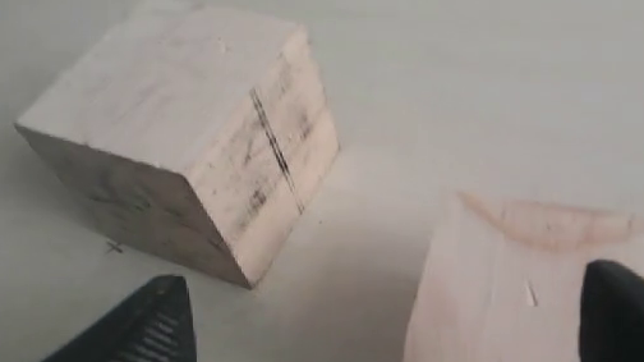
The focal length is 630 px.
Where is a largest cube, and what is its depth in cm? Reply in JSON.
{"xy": [187, 140], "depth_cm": 20.7}
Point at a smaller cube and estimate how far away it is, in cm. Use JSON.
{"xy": [518, 305], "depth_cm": 16.8}
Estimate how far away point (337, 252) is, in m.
0.261
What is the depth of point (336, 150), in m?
0.295
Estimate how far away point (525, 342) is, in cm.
16.1
